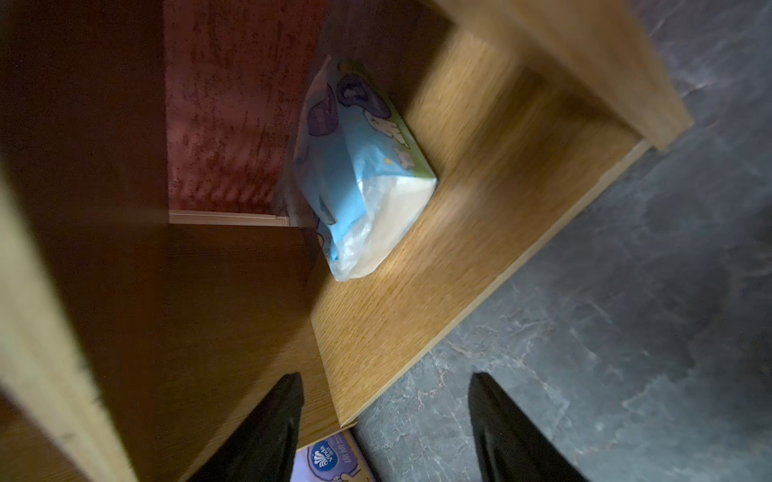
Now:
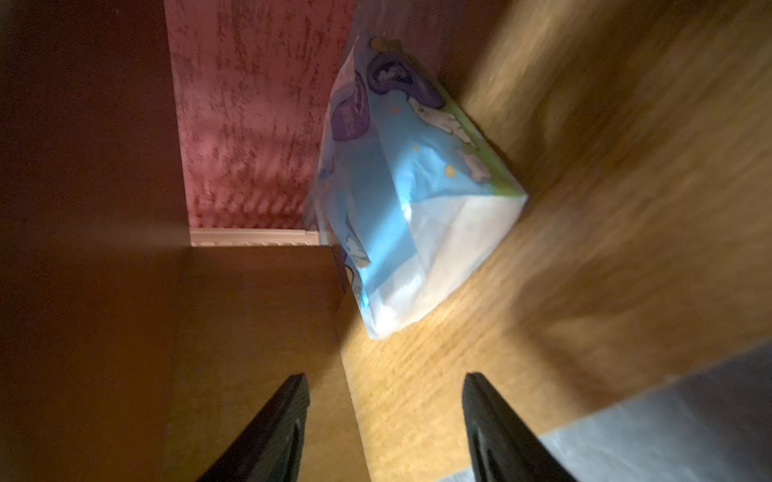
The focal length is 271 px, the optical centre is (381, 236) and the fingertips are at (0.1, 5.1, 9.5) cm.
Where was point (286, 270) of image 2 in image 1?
[259, 247]
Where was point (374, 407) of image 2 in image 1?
[338, 351]
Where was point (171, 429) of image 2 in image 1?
[165, 372]
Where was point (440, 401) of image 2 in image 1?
[387, 328]
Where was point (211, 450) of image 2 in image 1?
[198, 388]
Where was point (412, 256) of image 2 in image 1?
[364, 214]
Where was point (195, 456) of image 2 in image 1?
[186, 392]
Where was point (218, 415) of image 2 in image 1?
[204, 362]
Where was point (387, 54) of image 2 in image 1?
[351, 76]
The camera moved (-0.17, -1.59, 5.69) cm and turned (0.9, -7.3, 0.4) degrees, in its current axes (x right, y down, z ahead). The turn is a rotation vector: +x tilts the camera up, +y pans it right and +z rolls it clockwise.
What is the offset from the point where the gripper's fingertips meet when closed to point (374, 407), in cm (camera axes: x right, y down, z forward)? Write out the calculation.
In image 1: (338, 351)
Lens distortion: small
Without the rotation = (338, 351) rotated by (-0.9, 7.3, -0.4) degrees = (374, 355)
Parallax in y = 355 - 407 = -52 px
Pixels from centre = 355 - 236 = 119 px
Depth = (focal length × move down - pixels from centre × move ahead) / parallax = (271 × (-1.59) - 119 × 5.69) / (-52) = (-430.89 - 677.11) / (-52) = -1108 / (-52) = 21.3 cm
Right of the camera ≈ -0.5 cm
Down from the camera ≈ 12.6 cm
From the fingertips = (right, down, depth) - fingertips = (-0.5, 12.6, 21.3) - (0.1, 5.1, 9.5) = (-0.6, 7.5, 11.8) cm
Between the fingers? no
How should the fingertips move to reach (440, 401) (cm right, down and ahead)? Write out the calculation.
In image 1: (387, 328)
Lens distortion: small
Without the rotation = (387, 328) rotated by (-0.9, 7.3, -0.4) degrees = (423, 334)
Parallax in y = 334 - 401 = -67 px
Pixels from centre = 334 - 236 = 98 px
Depth = (focal length × move down - pixels from centre × move ahead) / parallax = (271 × (-1.59) - 98 × 5.69) / (-67) = (-430.89 - 557.62) / (-67) = -988.51 / (-67) = 14.8 cm
Right of the camera ≈ 3.3 cm
Down from the camera ≈ 8.4 cm
From the fingertips = (right, down, depth) - fingertips = (3.3, 8.4, 14.8) - (0.1, 5.1, 9.5) = (3.2, 3.3, 5.3) cm
Between the fingers? no
